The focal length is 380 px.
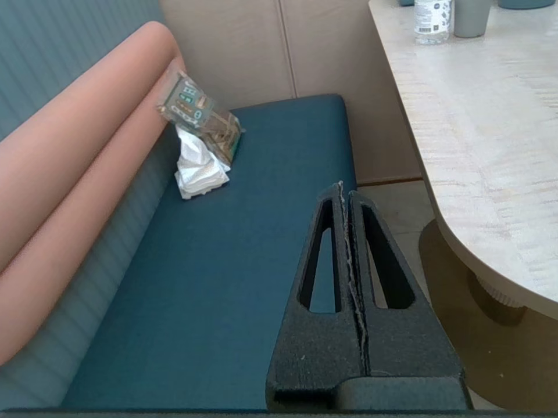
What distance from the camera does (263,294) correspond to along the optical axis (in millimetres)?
713

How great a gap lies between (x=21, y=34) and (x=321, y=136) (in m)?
0.73

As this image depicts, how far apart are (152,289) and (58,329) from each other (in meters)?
0.18

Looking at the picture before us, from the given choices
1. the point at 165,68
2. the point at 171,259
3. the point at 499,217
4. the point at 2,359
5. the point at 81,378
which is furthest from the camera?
the point at 165,68

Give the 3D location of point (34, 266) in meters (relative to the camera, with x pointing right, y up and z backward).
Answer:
(-0.358, -0.085, -0.582)

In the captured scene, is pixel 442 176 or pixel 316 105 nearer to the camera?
pixel 442 176

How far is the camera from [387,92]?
1397 mm

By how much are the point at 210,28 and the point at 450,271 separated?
1.12 m

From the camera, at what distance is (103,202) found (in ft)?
2.44

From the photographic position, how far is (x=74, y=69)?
2.532 ft

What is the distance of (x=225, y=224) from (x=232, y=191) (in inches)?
4.95

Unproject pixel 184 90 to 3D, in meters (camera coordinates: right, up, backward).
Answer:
(-0.260, 0.330, -1.083)

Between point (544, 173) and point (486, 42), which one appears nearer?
point (544, 173)

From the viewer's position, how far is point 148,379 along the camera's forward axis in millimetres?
629

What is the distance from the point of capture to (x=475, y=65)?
0.64 metres

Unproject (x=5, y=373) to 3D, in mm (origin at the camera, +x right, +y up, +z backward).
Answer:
(-377, -229, -548)

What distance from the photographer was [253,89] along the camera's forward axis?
143.0 centimetres

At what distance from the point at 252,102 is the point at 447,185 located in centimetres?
115.7

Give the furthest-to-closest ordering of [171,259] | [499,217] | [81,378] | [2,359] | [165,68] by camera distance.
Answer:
[165,68] → [171,259] → [81,378] → [2,359] → [499,217]

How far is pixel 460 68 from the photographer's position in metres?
0.65

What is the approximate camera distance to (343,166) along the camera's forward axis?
100.1 cm

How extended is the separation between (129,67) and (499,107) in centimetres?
78.2
